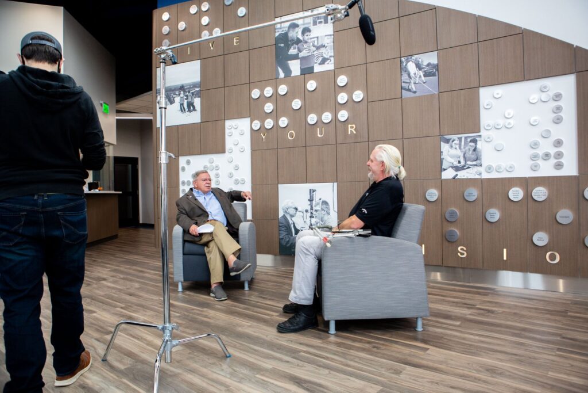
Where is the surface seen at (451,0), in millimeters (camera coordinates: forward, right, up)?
(3693, 1678, 2093)

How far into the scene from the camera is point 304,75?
442 centimetres

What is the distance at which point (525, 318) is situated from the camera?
2.52 metres

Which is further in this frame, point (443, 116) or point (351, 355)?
point (443, 116)

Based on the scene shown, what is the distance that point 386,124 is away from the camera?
399 cm

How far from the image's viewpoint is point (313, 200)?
4359 millimetres

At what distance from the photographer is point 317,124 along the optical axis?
4340 millimetres

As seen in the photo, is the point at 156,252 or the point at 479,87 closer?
the point at 479,87

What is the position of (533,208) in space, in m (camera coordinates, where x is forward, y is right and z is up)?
(3.35, 2.32, -0.11)

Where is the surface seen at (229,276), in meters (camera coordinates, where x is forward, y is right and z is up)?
(3.41, -0.64, -0.79)

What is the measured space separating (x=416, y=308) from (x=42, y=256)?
208 centimetres

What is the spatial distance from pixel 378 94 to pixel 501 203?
176 centimetres

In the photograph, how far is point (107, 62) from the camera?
8.45m

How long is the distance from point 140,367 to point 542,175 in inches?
146

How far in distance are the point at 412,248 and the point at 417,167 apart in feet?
5.87

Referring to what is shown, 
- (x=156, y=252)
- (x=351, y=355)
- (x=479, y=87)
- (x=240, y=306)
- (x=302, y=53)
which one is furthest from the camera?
(x=156, y=252)

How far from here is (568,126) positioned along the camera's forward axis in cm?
323

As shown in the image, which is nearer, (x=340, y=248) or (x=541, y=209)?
(x=340, y=248)

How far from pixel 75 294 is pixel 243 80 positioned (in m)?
3.82

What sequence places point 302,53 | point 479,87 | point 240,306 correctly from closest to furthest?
1. point 240,306
2. point 479,87
3. point 302,53

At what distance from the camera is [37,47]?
136 cm

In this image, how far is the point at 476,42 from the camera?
3.57 meters

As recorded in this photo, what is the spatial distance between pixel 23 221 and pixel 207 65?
13.8 ft
